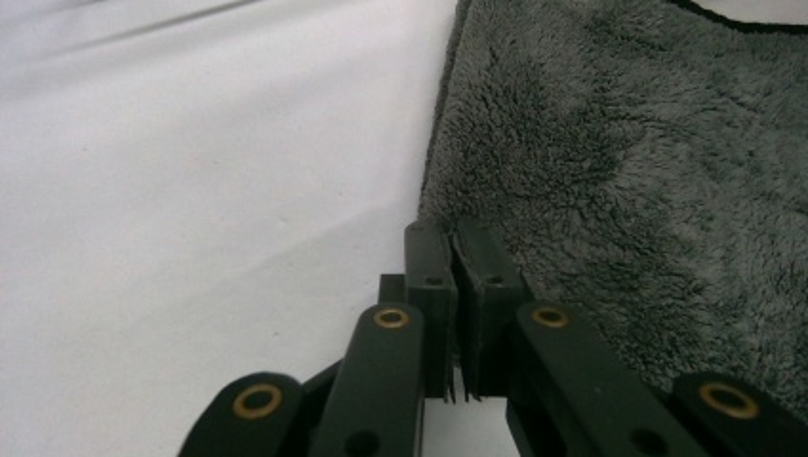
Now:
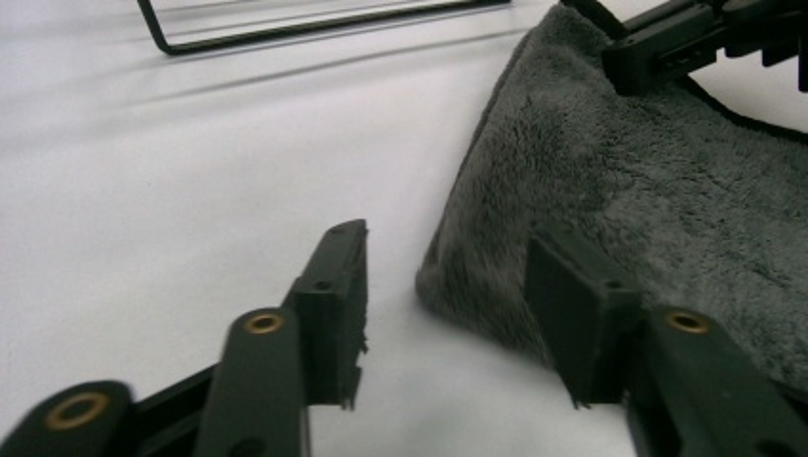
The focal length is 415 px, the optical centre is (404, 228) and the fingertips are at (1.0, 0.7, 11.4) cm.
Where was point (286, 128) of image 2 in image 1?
[245, 70]
